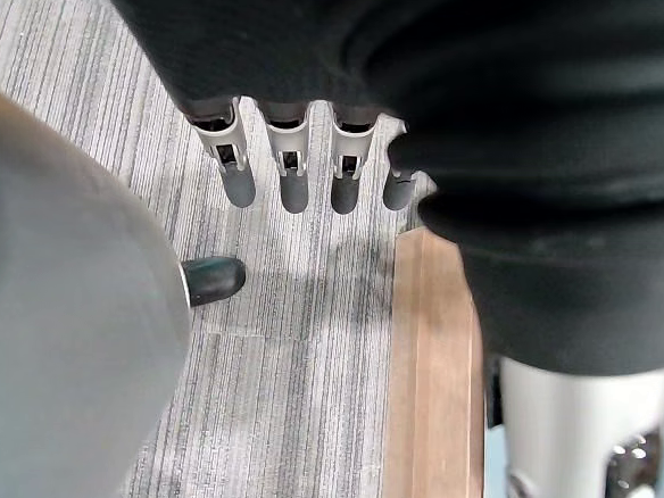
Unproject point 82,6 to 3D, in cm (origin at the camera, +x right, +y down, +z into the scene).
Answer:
(-37.9, -36.8, 52.5)

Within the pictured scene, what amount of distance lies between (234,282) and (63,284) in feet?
1.410

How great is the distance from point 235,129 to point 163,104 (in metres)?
0.486

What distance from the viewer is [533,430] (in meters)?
0.065

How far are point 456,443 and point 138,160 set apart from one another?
60.0cm

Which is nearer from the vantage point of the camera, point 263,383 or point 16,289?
point 16,289

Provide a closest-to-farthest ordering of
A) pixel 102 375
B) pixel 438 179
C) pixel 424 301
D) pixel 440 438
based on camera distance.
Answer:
pixel 438 179 → pixel 102 375 → pixel 440 438 → pixel 424 301

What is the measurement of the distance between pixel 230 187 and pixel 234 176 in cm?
1.0

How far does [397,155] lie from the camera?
0.068 metres

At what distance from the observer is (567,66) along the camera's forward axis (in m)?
0.043

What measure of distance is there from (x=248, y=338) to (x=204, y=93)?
1.562ft

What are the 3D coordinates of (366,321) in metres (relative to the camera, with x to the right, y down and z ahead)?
(0.058, 0.121, 0.569)

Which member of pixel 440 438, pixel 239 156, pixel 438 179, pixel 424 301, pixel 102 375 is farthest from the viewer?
pixel 424 301

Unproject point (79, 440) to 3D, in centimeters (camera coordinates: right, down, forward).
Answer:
(-6.4, 4.8, 8.4)

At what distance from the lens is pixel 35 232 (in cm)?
8.4

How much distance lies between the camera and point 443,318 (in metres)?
0.531

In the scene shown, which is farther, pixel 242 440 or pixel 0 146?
pixel 242 440

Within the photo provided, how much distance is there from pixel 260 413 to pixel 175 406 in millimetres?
122

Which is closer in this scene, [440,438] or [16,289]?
[16,289]

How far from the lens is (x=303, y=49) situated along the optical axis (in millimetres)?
65

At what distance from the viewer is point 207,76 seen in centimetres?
7.9

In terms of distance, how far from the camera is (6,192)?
0.080 metres

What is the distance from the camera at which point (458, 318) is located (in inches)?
19.70
